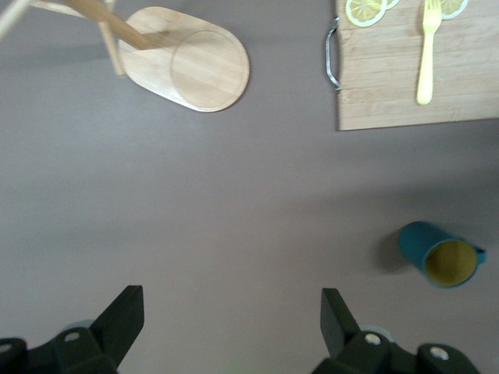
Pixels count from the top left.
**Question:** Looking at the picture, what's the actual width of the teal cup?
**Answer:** Roughly 0.081 m.

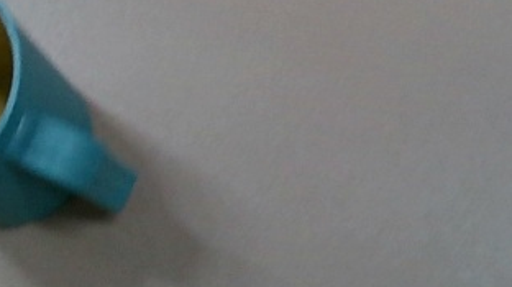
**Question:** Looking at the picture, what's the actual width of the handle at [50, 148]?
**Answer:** Roughly 0.020 m.

